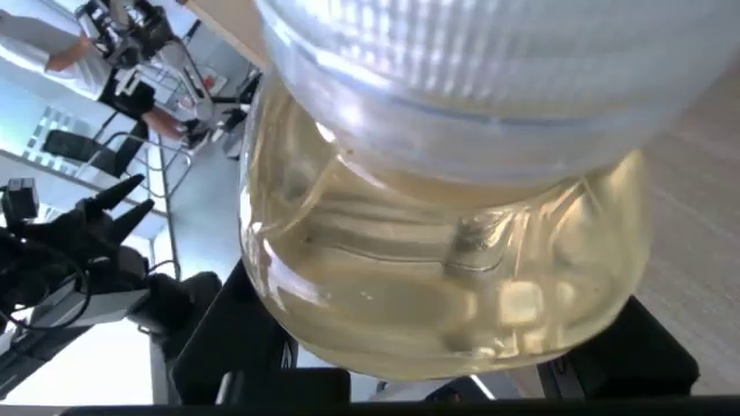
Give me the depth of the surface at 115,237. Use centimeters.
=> 54.8 cm
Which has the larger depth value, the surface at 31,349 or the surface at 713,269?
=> the surface at 31,349
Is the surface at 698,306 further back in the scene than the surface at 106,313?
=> no
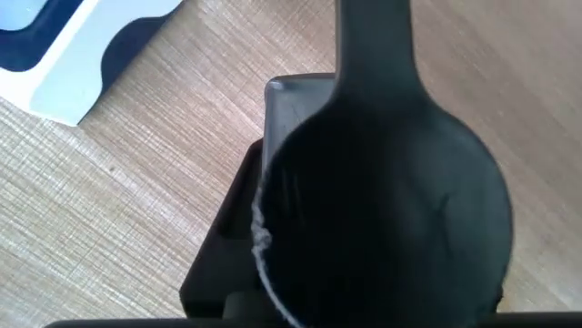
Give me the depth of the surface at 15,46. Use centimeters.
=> 11.5 cm
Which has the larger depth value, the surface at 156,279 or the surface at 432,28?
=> the surface at 432,28
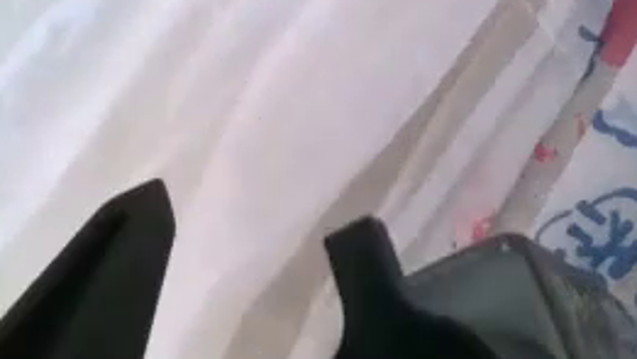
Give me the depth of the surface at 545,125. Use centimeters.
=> 24.3 cm
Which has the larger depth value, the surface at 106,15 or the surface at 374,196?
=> the surface at 374,196
